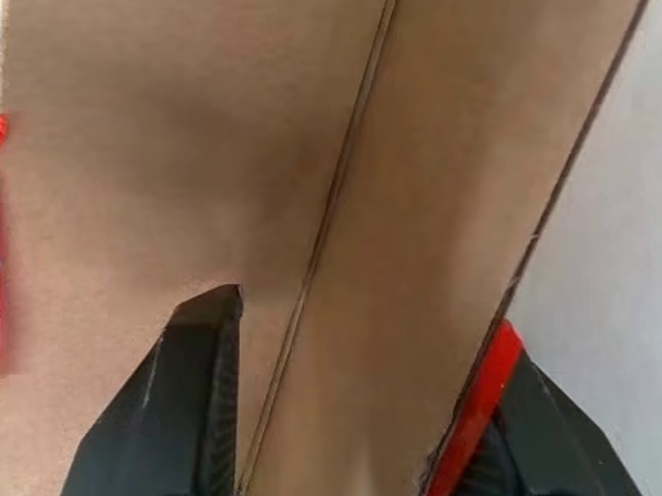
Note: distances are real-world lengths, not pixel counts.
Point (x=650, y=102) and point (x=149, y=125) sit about 0.07m from each other.
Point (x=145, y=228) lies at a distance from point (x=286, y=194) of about 0.02m.
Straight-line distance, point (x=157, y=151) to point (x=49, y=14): 0.02m.
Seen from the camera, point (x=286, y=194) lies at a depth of 0.10m.
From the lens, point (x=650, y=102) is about 0.08m away.
